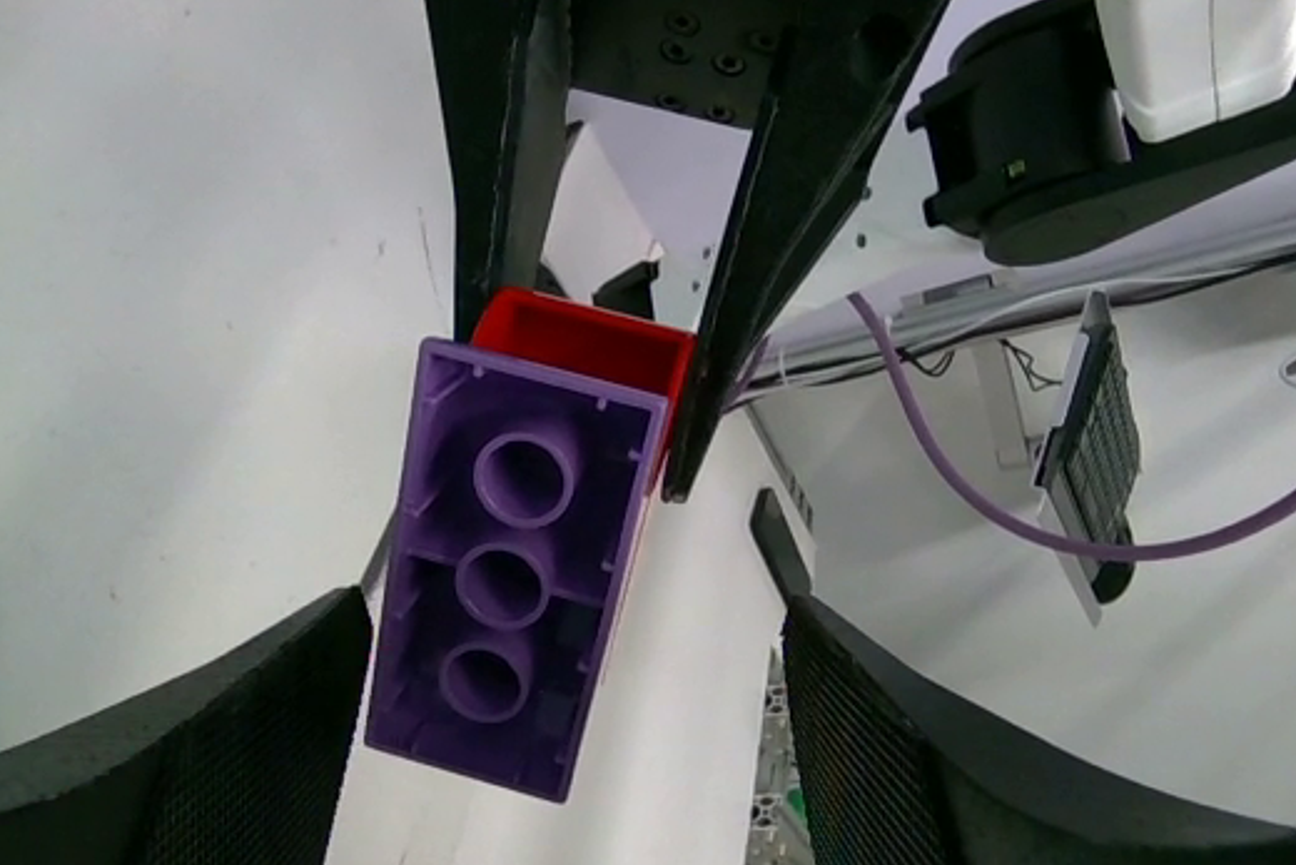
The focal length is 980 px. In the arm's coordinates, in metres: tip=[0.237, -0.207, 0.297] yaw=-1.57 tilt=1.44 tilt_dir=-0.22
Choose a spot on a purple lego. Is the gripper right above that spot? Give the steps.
Purple lego: pixel (527, 459)
Going straight down, the gripper lands: left of the picture
Offset right in the picture ~ -0.025 m (as if seen from straight overhead; perspective puts the point's pixel right of the landing spot)
Offset up in the picture ~ 0.012 m
Picture right, in the arm's axes = (cos(yaw), sin(yaw)) = (cos(-1.57), sin(-1.57)) = (0.001, -1.000)
Picture up, in the arm's axes = (-sin(yaw), cos(yaw)) = (1.000, 0.001)
Move = offset right * picture right + offset up * picture up = -0.025 * (0.001, -1.000) + 0.012 * (1.000, 0.001) = (0.012, 0.025) m
New position = tip + move = (0.237, -0.207) + (0.012, 0.025) = (0.249, -0.182) m
Length of the move = sqrt(0.012**2 + 0.025**2) = 0.028 m
Lined up (within 0.02 m)? 0.028 >= 0.02, so no
